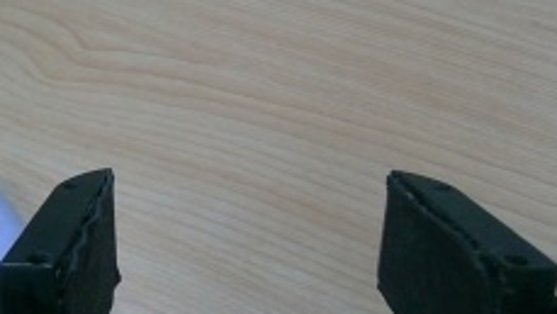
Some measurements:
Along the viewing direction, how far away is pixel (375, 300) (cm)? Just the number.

17

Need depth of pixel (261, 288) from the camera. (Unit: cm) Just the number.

17

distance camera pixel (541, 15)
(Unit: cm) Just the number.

28

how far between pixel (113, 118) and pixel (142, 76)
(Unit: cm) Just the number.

3

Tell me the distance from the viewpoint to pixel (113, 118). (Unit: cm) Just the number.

22

